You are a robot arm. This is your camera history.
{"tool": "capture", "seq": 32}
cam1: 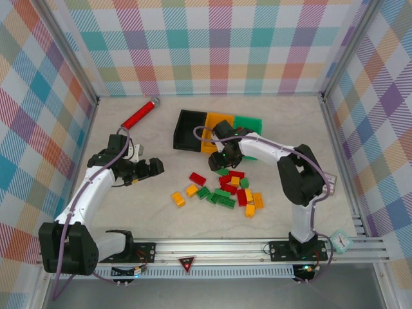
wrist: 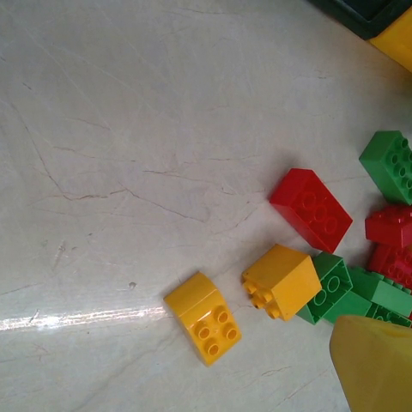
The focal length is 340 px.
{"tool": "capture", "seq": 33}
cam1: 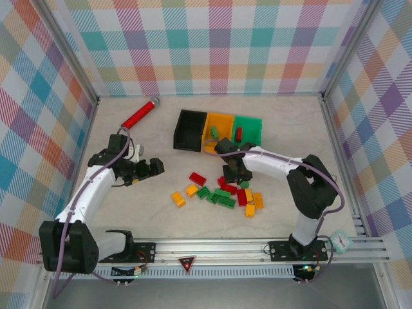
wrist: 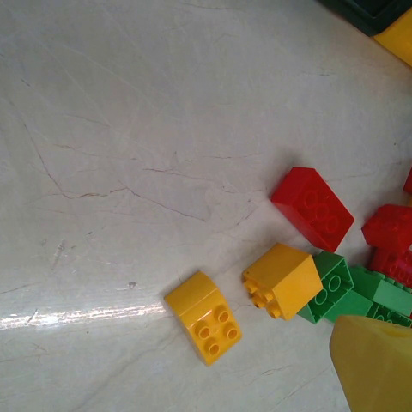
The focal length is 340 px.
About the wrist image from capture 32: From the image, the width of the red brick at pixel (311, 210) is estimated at 36 mm.
